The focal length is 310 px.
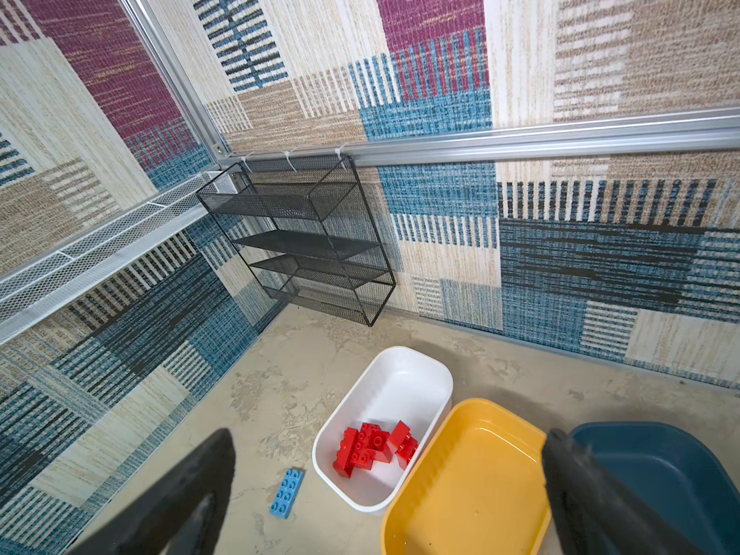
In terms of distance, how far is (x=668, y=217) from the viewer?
1.230 feet

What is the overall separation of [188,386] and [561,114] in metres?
0.919

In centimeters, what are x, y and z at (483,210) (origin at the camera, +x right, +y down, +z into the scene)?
(19.1, -10.5, 51.1)

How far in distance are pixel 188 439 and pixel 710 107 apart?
958mm

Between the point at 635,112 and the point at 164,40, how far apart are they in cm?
81.3

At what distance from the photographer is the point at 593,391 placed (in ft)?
1.635

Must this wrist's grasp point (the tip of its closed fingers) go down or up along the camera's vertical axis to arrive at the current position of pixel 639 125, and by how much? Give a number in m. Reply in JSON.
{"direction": "up", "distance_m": 0.198}

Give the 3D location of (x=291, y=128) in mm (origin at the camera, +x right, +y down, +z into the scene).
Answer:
(-151, -271, 614)

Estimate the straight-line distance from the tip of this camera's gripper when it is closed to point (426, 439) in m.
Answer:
0.415

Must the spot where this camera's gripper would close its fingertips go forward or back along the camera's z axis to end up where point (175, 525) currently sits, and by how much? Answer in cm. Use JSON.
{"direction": "back", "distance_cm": 2.1}

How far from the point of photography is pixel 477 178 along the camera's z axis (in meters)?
0.480

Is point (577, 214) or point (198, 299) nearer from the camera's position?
point (577, 214)

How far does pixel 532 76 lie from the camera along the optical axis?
1.177 feet

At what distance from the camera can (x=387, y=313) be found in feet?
2.559

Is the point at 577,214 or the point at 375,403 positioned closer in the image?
the point at 577,214

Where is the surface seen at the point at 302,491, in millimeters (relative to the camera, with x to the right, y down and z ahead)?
(-110, 336, 535)

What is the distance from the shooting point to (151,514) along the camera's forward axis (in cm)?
6.7

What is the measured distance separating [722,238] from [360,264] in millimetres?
602

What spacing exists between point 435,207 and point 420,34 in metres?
0.245

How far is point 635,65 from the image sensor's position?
0.305 metres

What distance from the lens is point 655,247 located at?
403 millimetres

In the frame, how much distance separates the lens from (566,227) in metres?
0.453

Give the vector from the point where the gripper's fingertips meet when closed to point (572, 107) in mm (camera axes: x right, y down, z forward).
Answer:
(238, -240, 261)

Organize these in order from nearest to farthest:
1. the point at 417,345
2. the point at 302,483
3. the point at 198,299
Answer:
the point at 302,483 < the point at 417,345 < the point at 198,299

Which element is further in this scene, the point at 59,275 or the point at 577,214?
the point at 59,275

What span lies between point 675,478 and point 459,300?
0.400 meters

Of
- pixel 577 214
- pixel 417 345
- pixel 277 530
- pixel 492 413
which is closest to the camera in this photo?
pixel 577 214
